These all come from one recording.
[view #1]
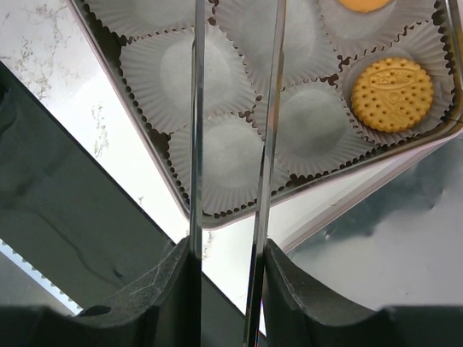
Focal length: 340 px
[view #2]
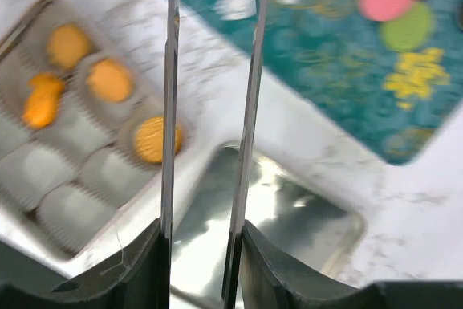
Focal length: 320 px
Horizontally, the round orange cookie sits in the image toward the left.
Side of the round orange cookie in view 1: right.
